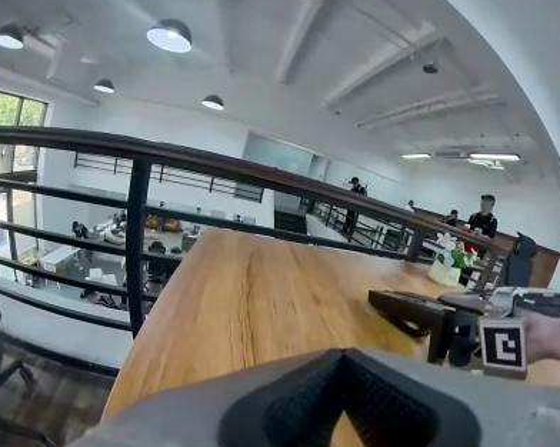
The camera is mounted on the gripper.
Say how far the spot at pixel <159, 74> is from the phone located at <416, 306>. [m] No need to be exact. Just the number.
6.4
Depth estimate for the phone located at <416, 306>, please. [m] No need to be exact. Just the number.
0.3
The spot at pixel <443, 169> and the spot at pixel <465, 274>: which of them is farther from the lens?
spot at pixel <443, 169>
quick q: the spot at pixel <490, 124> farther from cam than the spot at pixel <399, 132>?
no
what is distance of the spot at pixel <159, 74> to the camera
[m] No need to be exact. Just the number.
4.5
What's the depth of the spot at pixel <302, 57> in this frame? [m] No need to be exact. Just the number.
3.9
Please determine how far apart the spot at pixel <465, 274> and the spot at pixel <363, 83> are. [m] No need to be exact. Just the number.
4.1
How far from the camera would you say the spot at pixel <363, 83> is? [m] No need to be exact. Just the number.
3.8
